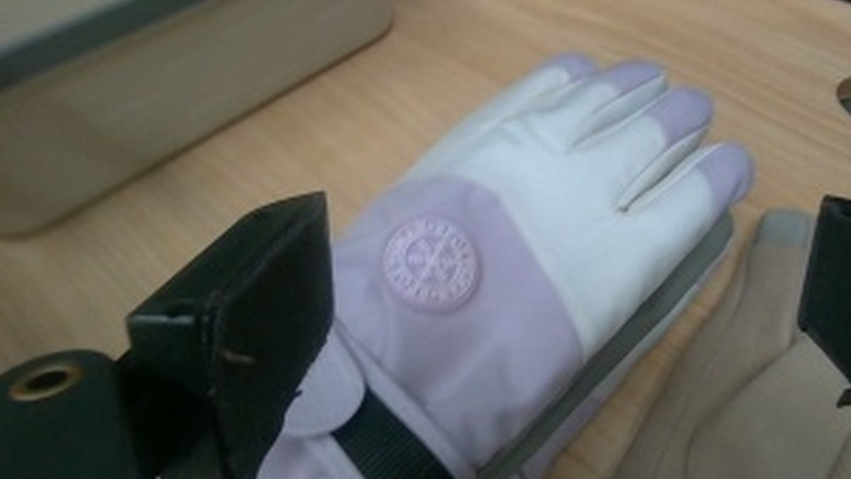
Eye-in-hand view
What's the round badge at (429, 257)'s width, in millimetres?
27 mm or so.
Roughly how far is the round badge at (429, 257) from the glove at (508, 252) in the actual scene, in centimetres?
It's about 2.3 cm.
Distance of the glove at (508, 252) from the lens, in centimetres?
18.3 cm, roughly.
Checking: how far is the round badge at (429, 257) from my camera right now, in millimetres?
The camera is 179 mm from the round badge at (429, 257).
